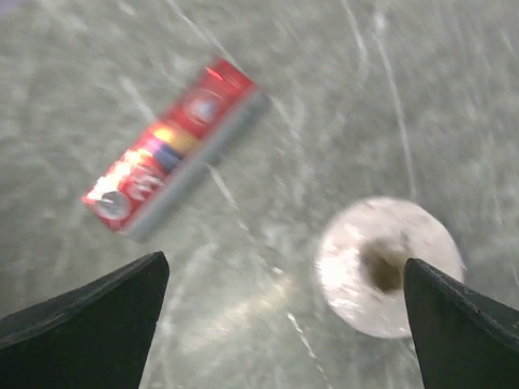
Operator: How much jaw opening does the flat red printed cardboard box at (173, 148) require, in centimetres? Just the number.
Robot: 7
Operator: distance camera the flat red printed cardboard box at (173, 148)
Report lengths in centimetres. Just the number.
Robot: 40
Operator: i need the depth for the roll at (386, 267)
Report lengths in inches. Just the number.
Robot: 11
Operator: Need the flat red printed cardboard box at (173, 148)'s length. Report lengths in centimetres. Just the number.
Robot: 20
